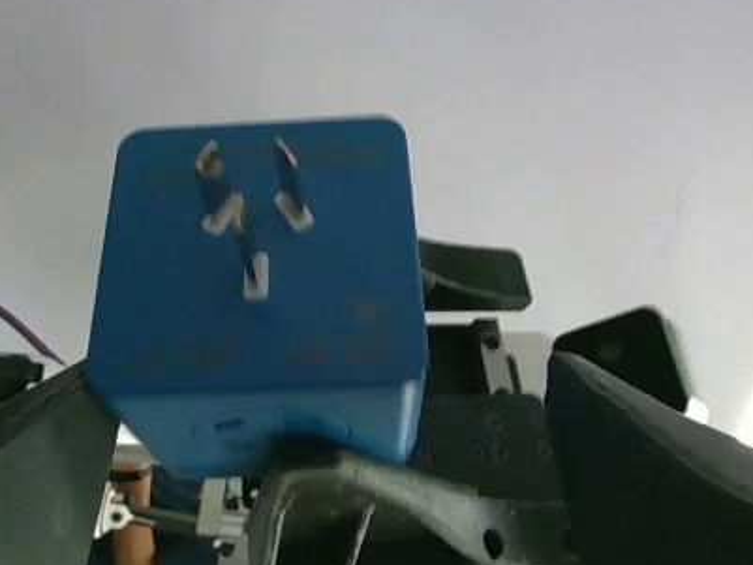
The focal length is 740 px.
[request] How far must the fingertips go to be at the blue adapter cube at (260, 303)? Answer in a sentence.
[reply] The gap is 2.8 centimetres.
